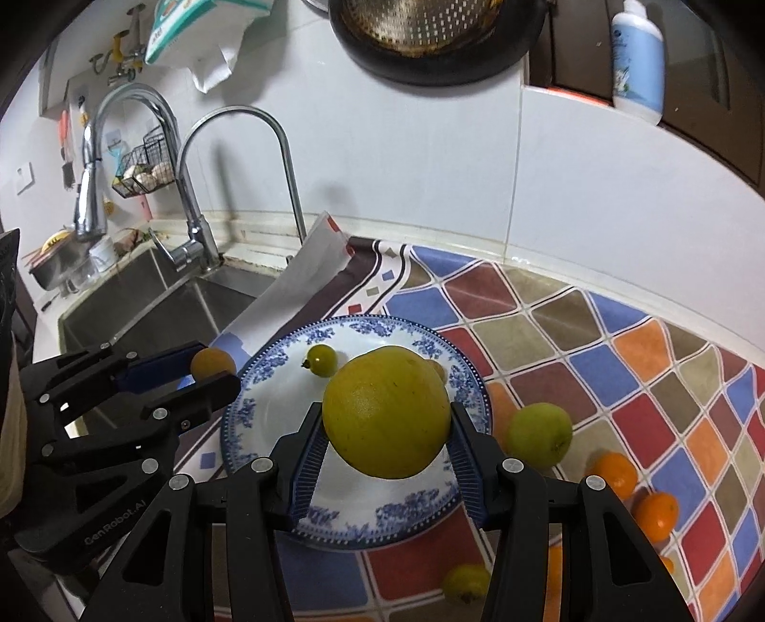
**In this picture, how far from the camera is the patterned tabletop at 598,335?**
27.4 cm.

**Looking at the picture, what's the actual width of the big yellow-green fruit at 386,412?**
4.7 cm.

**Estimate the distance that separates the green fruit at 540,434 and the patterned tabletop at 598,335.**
18.9 cm.

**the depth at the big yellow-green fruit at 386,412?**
9.6 cm.

